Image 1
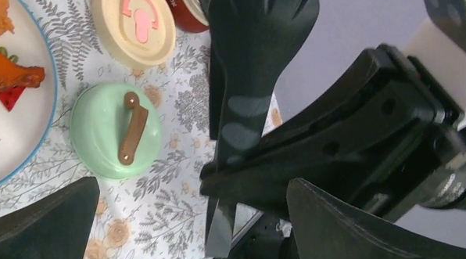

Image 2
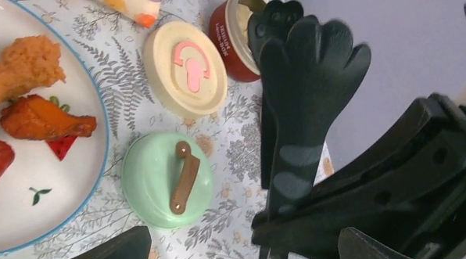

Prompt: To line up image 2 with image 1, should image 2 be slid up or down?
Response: up

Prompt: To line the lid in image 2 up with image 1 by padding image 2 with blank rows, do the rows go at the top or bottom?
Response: bottom

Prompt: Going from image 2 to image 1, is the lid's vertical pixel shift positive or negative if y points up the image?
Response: positive

